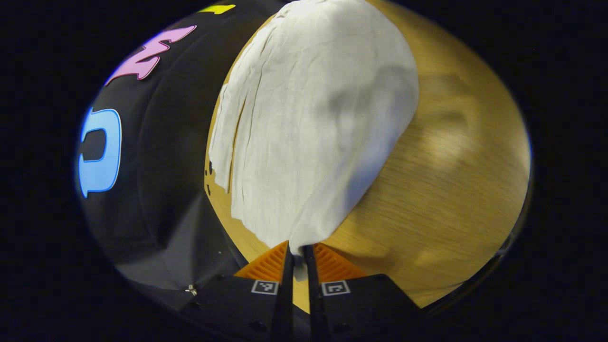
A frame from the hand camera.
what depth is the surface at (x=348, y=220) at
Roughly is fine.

0.10 m

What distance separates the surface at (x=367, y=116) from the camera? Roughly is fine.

0.08 m

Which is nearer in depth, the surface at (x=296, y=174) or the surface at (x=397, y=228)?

the surface at (x=397, y=228)

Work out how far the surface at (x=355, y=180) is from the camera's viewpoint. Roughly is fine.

0.09 m

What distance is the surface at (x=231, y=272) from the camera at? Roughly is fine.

0.42 m

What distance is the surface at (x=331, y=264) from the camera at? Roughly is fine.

0.09 m

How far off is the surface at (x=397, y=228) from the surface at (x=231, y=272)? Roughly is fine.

0.61 m

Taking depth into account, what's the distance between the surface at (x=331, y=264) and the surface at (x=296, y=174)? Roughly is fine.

0.09 m

